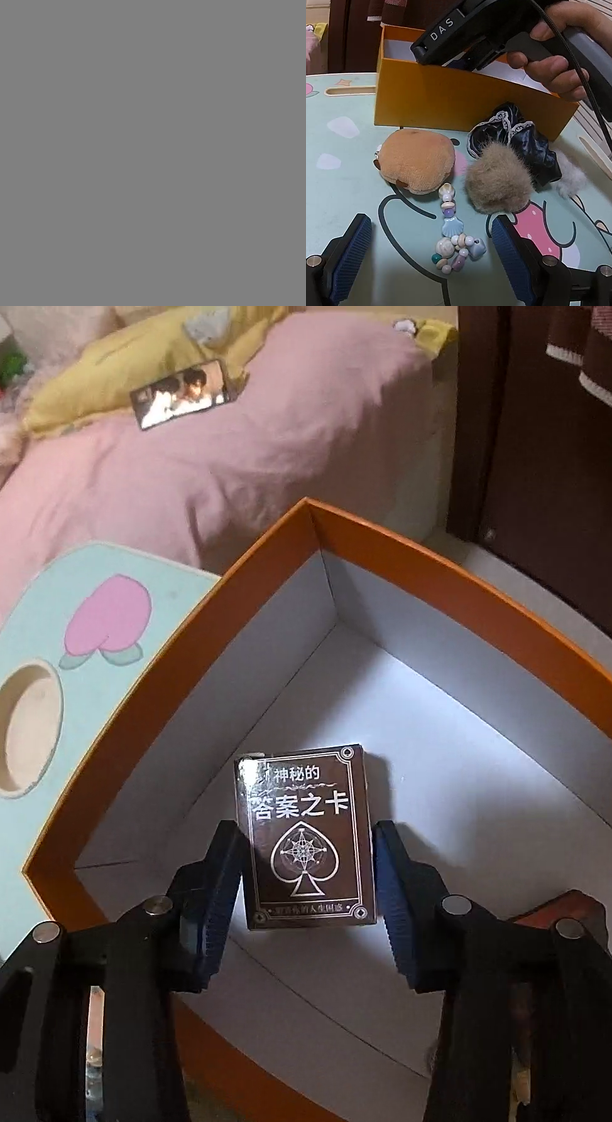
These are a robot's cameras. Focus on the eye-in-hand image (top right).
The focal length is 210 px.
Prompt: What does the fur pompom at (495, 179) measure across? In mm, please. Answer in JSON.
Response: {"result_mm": 44}

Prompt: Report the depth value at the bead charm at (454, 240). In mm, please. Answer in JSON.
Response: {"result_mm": 119}

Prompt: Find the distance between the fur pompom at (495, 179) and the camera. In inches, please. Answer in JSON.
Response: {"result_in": 4.9}

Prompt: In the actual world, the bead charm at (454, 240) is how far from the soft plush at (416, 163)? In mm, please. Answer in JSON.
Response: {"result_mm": 52}

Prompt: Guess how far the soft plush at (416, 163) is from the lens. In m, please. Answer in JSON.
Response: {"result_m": 0.132}

